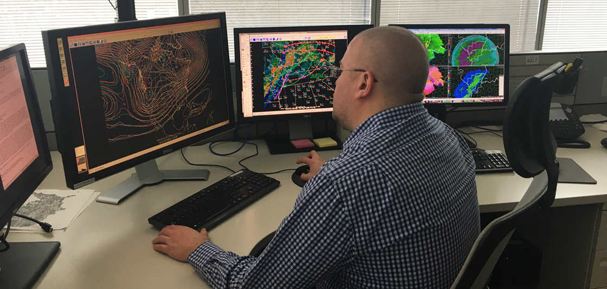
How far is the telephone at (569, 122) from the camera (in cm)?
205.7
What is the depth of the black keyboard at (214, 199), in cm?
140.6
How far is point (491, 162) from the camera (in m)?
1.751
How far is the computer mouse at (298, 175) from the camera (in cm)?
166.9
